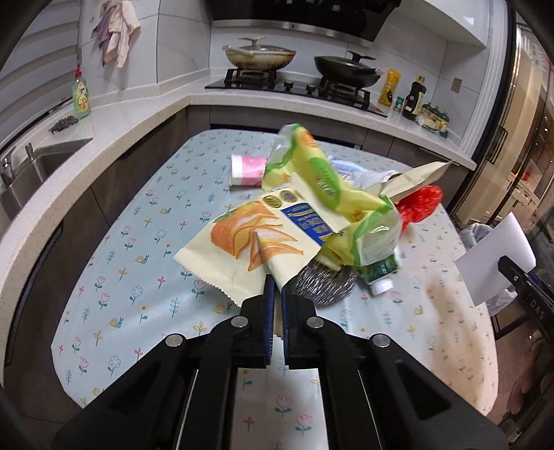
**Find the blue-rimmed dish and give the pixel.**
not visible

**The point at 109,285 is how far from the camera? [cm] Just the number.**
20.9

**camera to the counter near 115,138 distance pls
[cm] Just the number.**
34.5

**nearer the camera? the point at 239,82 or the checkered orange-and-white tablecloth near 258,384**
can't see any checkered orange-and-white tablecloth

